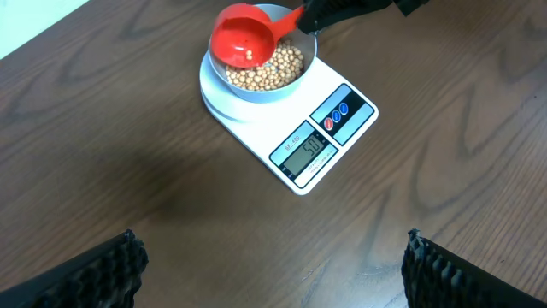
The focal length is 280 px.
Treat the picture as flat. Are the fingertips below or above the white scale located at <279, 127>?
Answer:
Below
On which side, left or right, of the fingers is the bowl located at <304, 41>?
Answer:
Right
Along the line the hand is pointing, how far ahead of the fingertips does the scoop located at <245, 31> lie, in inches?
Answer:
Around 9.2 in
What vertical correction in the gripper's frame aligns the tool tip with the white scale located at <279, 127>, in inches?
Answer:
1.9 in down
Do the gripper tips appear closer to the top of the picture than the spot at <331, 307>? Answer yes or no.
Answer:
Yes
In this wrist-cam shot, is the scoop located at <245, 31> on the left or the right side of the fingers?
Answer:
Left
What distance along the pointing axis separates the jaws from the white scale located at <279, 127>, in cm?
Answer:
Around 24.8 cm
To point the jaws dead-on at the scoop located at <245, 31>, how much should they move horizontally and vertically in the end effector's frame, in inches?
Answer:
1.2 in left; 2.4 in up
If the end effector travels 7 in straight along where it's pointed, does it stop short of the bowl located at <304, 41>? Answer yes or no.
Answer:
Yes
